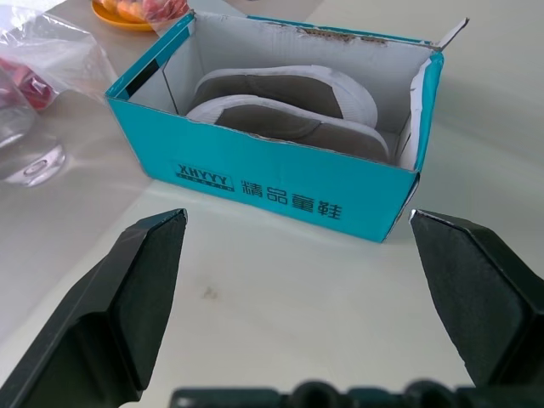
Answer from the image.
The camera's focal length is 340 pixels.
> Point <320, 257> further away than point <441, 275>? (Y/N)
Y
> Work out whether point <303, 99> or point <25, 63> is the more distant one.
point <25, 63>
> What distance separates point <303, 99> from point <320, 257>? (Unit: mm)
around 121 millimeters
> What's the depth to point <353, 60>? (Unit: mm)
around 268 millimeters
> Depth of point <257, 49> from the viewer? (Unit: mm)
around 290 millimeters
> Report the point-to-point distance between point <25, 63> and point <441, 275>. (Unit: mm)
around 402 millimeters
